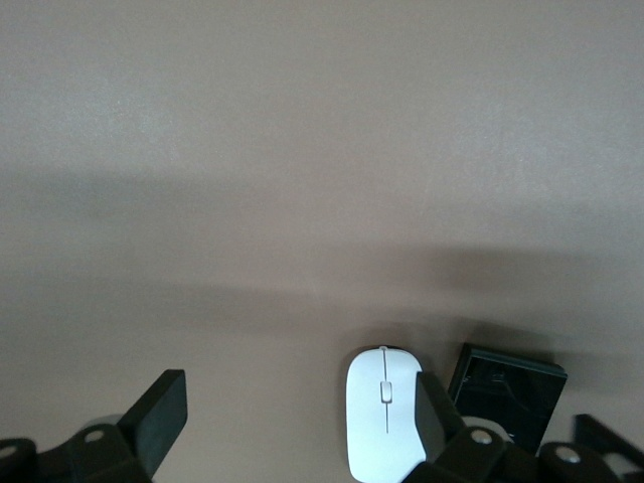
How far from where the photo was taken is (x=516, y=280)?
274 mm

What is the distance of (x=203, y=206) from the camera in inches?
10.78

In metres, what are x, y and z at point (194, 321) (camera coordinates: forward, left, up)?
(0.290, 0.097, -0.056)

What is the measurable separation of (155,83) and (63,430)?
0.916 ft

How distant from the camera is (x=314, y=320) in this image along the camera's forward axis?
286 mm

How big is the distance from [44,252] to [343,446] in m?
0.269

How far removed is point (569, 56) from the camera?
24.6cm

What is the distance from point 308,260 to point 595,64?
0.225 meters

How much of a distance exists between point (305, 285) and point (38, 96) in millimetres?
225

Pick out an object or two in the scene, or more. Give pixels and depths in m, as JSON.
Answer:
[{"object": "phone", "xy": [505, 393], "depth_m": 0.271}, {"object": "mouse", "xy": [382, 413], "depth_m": 0.271}]

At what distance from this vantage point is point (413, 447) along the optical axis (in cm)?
27.3

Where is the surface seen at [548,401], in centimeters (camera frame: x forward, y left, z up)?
(27.0, -15.6, -10.9)

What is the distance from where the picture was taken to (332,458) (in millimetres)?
306

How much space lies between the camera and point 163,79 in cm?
25.9

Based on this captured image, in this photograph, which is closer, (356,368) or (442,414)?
(442,414)

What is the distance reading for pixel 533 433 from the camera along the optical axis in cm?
27.4

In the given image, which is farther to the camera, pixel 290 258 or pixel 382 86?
pixel 290 258
